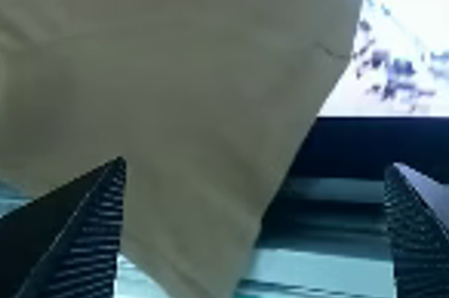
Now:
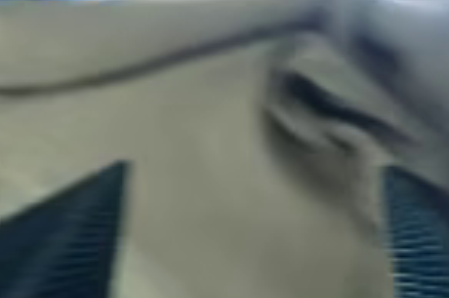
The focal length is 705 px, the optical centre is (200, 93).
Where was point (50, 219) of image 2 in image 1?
on the gripper
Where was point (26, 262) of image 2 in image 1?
on the gripper
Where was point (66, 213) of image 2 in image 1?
on the gripper
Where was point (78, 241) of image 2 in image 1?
on the gripper
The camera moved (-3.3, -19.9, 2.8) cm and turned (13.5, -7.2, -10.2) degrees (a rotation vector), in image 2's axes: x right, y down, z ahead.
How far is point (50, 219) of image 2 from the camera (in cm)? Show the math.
Same point in image 1: it moves with the camera, so can't triangulate
Depth by eye ≈ 13.9 cm
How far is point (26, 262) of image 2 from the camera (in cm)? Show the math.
Same point in image 1: it moves with the camera, so can't triangulate
Depth by eye ≈ 12.7 cm
